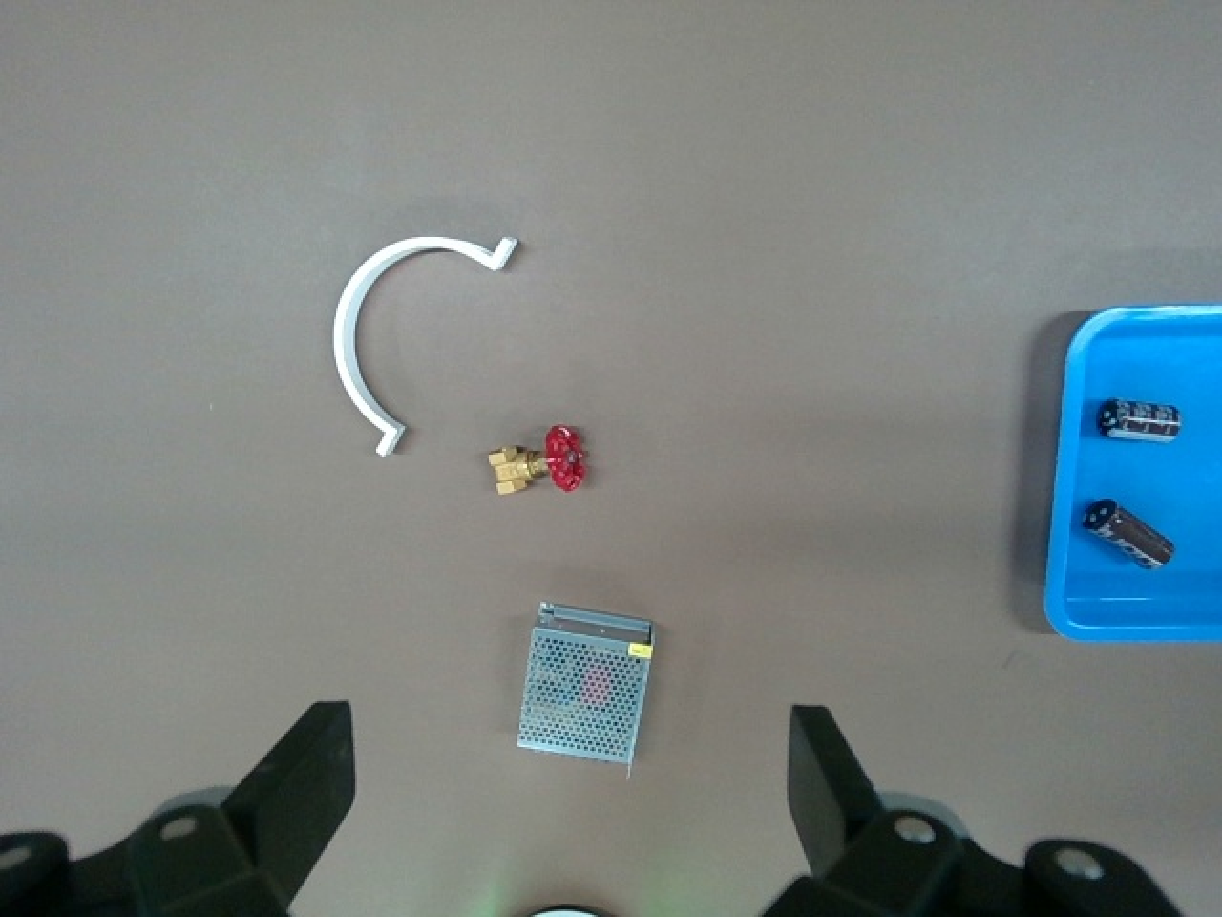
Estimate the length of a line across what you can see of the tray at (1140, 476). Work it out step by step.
Physical span ≈ 26.4 cm
Edges: (1131, 306), (1131, 640)
Span in pixels = 640 - 306 = 334 px
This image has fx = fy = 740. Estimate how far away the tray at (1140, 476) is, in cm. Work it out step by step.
Depth = focal length × physical span / span in pixels = 740 × 26.4 / 334 = 58.5 cm
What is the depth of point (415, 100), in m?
0.560
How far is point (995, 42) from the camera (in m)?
0.536
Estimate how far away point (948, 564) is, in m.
0.614
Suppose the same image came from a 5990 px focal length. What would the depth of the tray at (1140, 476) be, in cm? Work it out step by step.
Depth = focal length × physical span / span in pixels = 5990 × 26.4 / 334 = 473.5 cm
